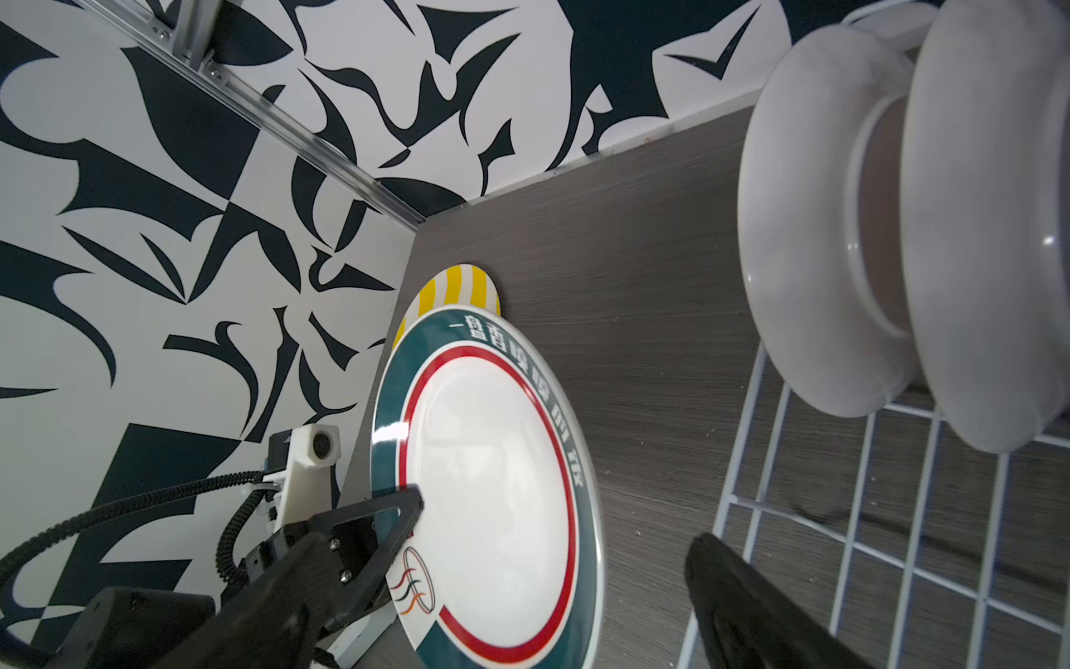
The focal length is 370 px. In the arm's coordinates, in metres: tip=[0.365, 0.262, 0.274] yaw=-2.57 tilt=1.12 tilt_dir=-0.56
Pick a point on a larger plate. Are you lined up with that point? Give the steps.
Larger plate: at (496, 577)
Spot straight below the gripper: (762, 557)
Gap right in the image ≈ -0.106 m
Gap up in the image ≈ -0.011 m
Image right, in the arm's axes = (cos(yaw), sin(yaw)) = (cos(-2.57), sin(-2.57)) = (-0.841, -0.541)
Image up, in the arm's axes = (-sin(yaw), cos(yaw)) = (0.541, -0.841)
Move = gap right × image right + gap up × image up = -0.106 × (-0.841, -0.541) + (-0.011) × (0.541, -0.841) = (0.083, 0.067) m
New position = tip + move = (0.365, 0.262) + (0.083, 0.067) = (0.448, 0.329) m
Length of the move = √(0.083² + 0.067²) = 0.107 m
Lined up (within 0.02 m)? 0.107 ≥ 0.02, so no
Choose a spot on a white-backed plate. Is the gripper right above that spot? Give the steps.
White-backed plate: at (819, 170)
Spot straight below the gripper: (762, 557)
Gap right in the image ≈ 0.093 m
Gap up in the image ≈ 0.143 m
Image right, in the arm's axes = (cos(yaw), sin(yaw)) = (cos(-2.57), sin(-2.57)) = (-0.841, -0.541)
Image up, in the arm's axes = (-sin(yaw), cos(yaw)) = (0.541, -0.841)
Move = gap right × image right + gap up × image up = 0.093 × (-0.841, -0.541) + 0.143 × (0.541, -0.841) = (-0.001, -0.171) m
New position = tip + move = (0.365, 0.262) + (-0.001, -0.171) = (0.364, 0.091) m
Length of the move = √((-0.001)² + (-0.171)²) = 0.171 m
Lined up (within 0.02 m)? 0.171 ≥ 0.02, so no
